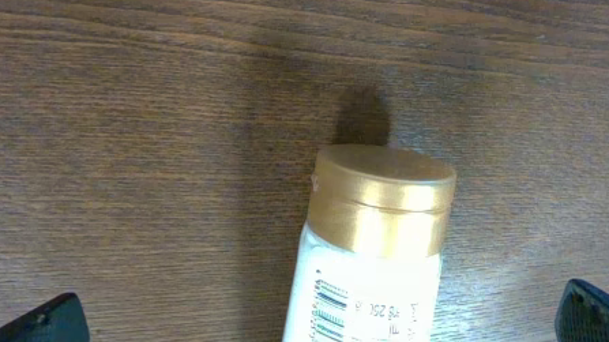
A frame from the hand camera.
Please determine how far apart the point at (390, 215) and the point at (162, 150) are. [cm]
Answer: approx. 8 centimetres
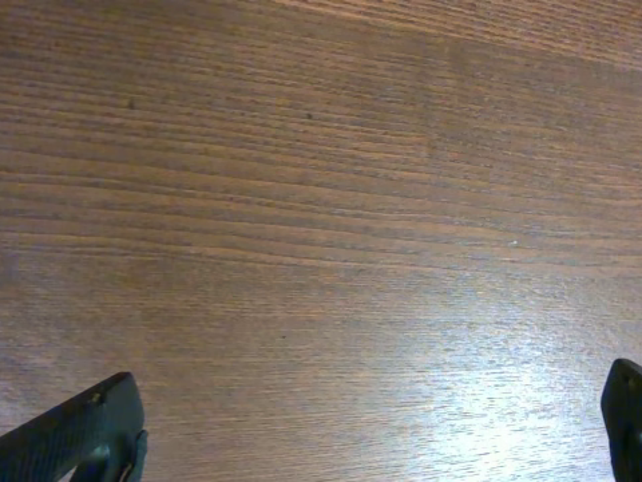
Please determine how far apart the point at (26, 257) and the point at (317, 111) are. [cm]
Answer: approx. 13 centimetres
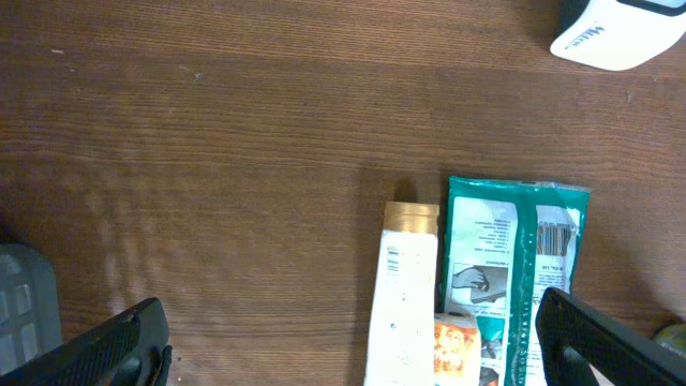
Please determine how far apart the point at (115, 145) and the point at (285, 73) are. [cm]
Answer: approx. 17 centimetres
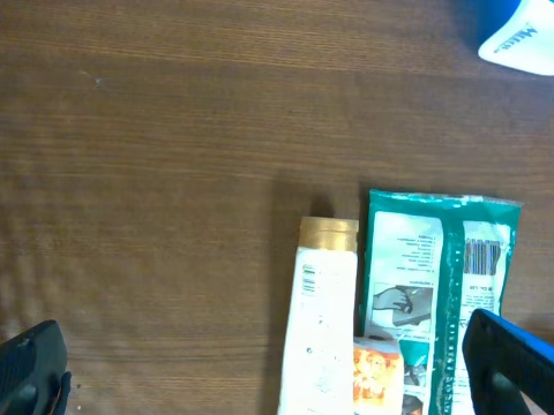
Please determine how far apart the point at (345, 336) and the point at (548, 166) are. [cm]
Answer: approx. 26 centimetres
